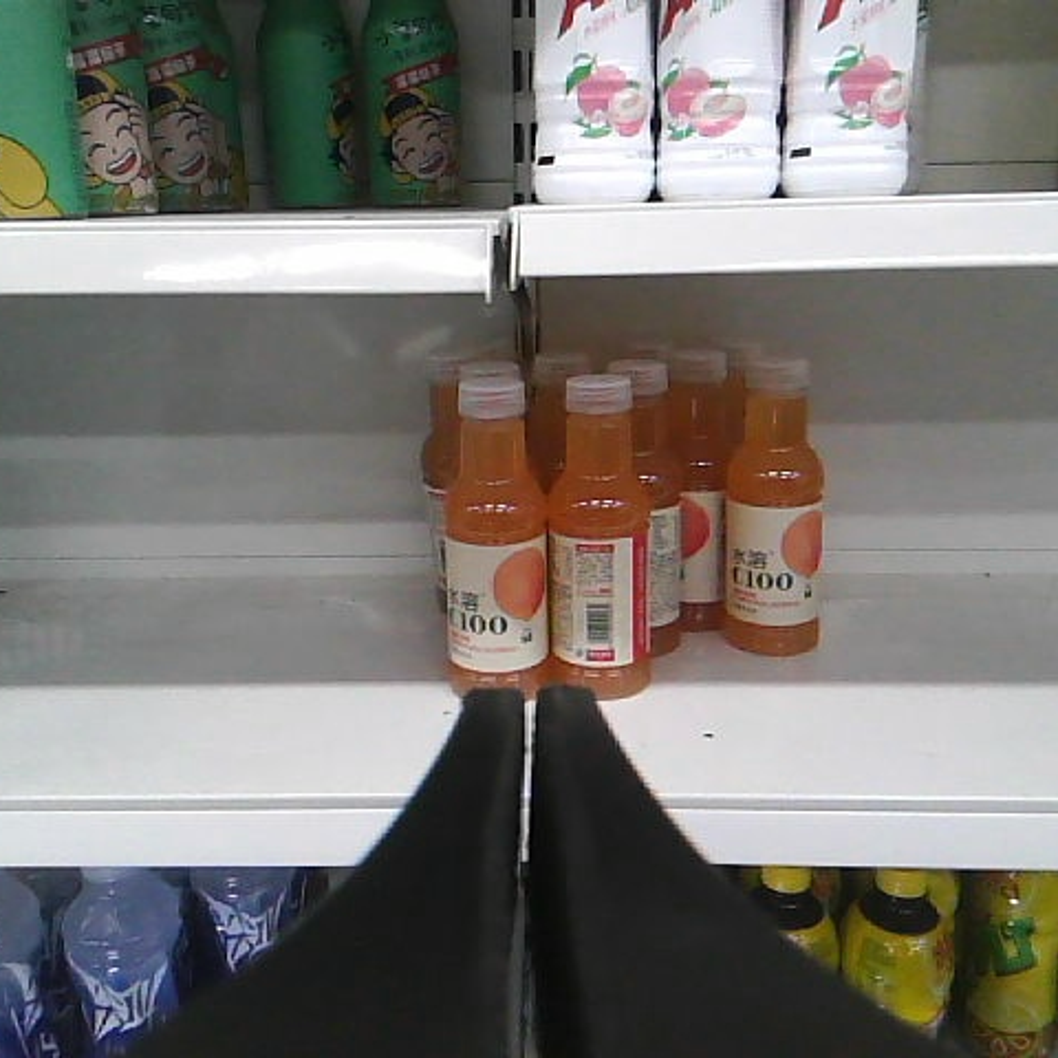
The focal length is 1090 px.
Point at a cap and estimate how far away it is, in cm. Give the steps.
Position in the image: (591, 395)
Edges: (567, 394), (631, 394)
Apparent size = 631 - 567 = 64 px
Actual size ~ 3.8 cm
Distance from the camera = focal length * actual size / apparent size = 1090 * 3.8 / 64 = 64.7 cm
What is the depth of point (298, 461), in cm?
88.0
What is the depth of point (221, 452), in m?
0.88
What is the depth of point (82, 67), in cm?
57.4
